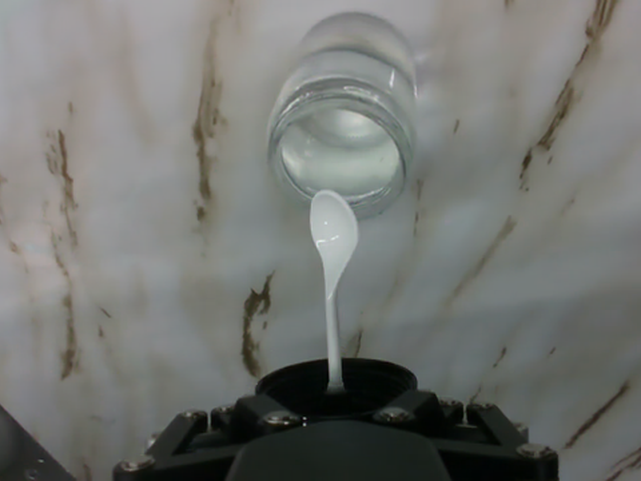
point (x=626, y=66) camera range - 304 millimeters
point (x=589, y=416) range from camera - 468 millimeters
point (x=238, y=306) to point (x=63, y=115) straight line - 170 millimeters
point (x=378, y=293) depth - 418 millimeters
